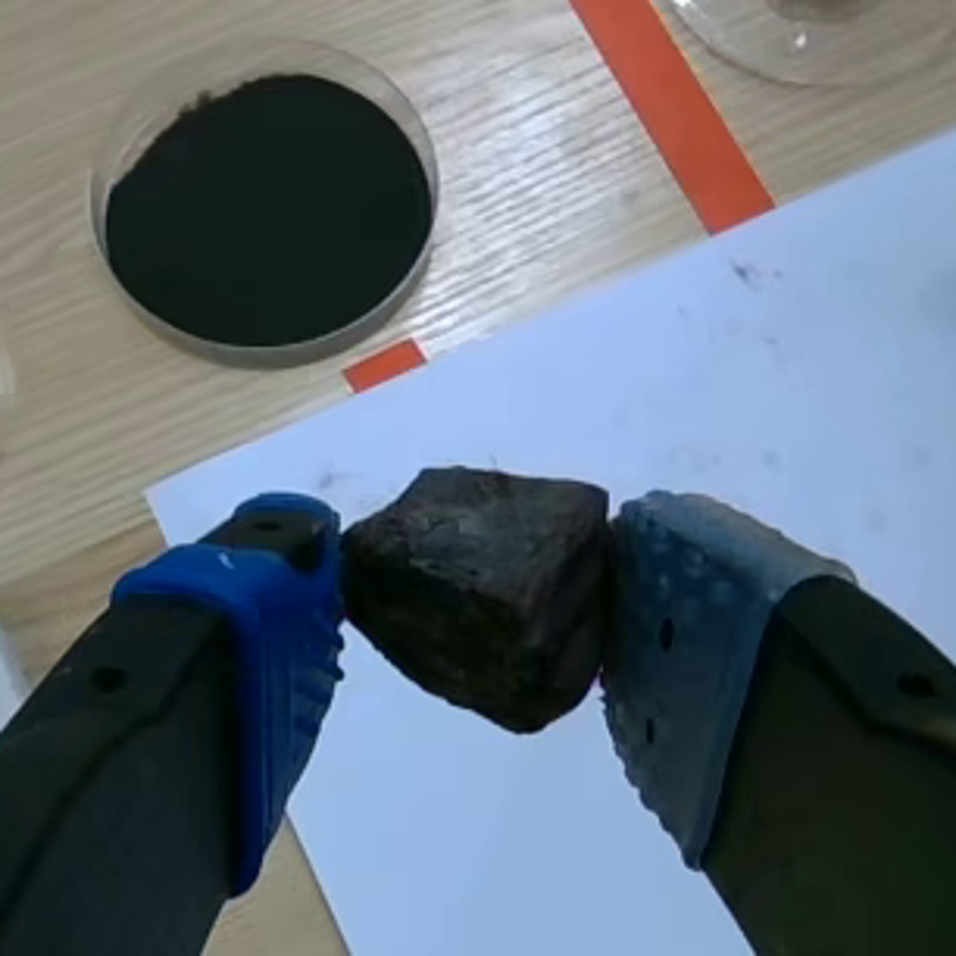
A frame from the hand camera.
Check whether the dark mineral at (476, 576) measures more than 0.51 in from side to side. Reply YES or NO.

YES

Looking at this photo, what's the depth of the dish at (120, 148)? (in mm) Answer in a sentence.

The depth of the dish at (120, 148) is 324 mm.

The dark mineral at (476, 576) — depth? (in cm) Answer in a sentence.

The dark mineral at (476, 576) is at a depth of 13 cm.

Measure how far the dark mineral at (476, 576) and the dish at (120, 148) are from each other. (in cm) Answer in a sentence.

Between the dark mineral at (476, 576) and the dish at (120, 148), the distance is 23 cm.

